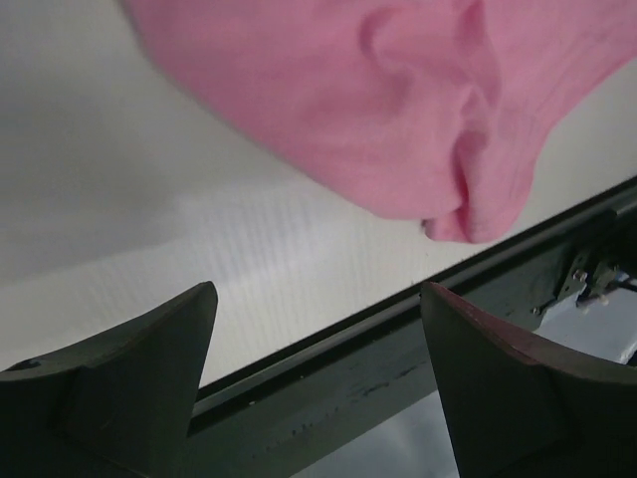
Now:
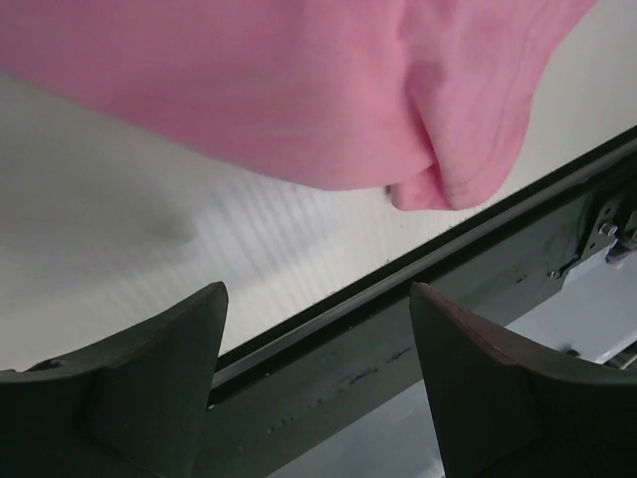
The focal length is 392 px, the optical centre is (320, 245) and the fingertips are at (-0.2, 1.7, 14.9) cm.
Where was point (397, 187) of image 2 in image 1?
[433, 221]
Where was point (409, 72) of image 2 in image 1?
[461, 137]
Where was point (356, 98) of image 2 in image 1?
[424, 152]
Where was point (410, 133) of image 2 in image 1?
[451, 181]
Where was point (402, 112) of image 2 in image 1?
[449, 164]
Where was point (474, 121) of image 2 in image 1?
[498, 176]
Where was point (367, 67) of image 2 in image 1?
[437, 132]
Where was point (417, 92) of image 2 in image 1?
[463, 152]
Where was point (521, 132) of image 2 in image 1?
[527, 187]
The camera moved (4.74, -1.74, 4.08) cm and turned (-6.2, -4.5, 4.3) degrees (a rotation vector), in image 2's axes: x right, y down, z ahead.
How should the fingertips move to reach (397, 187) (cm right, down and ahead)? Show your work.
In image 1: (433, 221)
Lens distortion: small
Without the rotation = (433, 221) rotated by (6.2, 4.5, -4.3) degrees = (465, 167)
Parallax in x = 465 − 397 = 68 px
Pixels from centre = 465 − 320 = 145 px
Depth = (focal length × move right − pixels from centre × move ahead) ÷ parallax = (392 × 4.74 − 145 × 4.08) ÷ 68 = (1858.08 − 591.6) ÷ 68 = 1266.48 ÷ 68 = 18.6 cm
Right of the camera = (x − centre x) × depth ÷ focal length = (397 − 320) × 18.6 ÷ 392 = 3.7 cm
Down from the camera = (y − centre y) × depth ÷ focal length = (187 − 245) × 18.6 ÷ 392 = -2.8 cm
From the fingertips = (right, down, depth) − fingertips = (3.7, -2.8, 18.6) − (-0.2, 1.7, 14.9) = (3.9, -4.5, 3.7) cm
If I closed now, would that point be between the fingertips? no
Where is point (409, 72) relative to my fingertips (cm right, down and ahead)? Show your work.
In image 1: (461, 137)
Lens distortion: small
Without the rotation = (461, 137) rotated by (6.2, 4.5, -4.3) degrees = (492, 73)
Parallax in x = 492 − 409 = 83 px
Pixels from centre = 492 − 320 = 172 px
Depth = (focal length × move right − pixels from centre × move ahead) ÷ parallax = (392 × 4.74 − 172 × 4.08) ÷ 83 = (1858.08 − 701.76) ÷ 83 = 1156.32 ÷ 83 = 13.9 cm
Right of the camera = (x − centre x) × depth ÷ focal length = (409 − 320) × 13.9 ÷ 392 = 3.2 cm
Down from the camera = (y − centre y) × depth ÷ focal length = (72 − 245) × 13.9 ÷ 392 = -6.1 cm
From the fingertips = (right, down, depth) − fingertips = (3.2, -6.1, 13.9) − (-0.2, 1.7, 14.9) = (3.4, -7.8, -1.0) cm
If I closed now, would that point be between the fingertips? no
